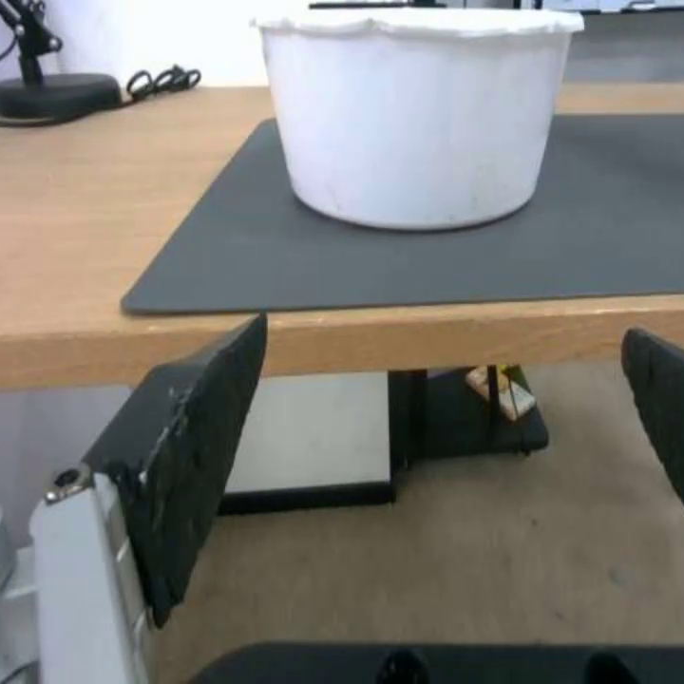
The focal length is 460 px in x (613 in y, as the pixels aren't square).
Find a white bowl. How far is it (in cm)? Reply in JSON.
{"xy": [415, 112], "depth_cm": 27.4}
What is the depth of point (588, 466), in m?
1.275
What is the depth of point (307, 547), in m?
1.105
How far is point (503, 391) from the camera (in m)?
1.364
